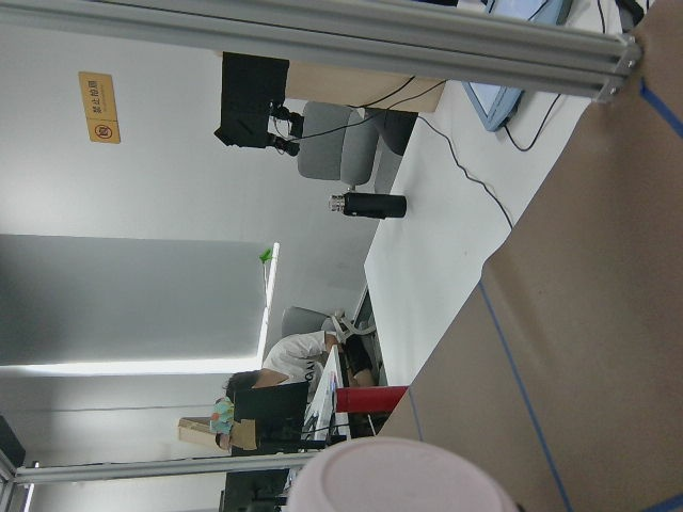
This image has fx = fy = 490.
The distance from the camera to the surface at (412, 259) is 1411 mm.
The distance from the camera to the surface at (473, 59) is 499 mm.
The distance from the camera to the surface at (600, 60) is 522 mm.
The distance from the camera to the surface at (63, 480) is 1214 mm.
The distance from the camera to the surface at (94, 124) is 2623 mm.
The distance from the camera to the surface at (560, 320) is 644 mm.
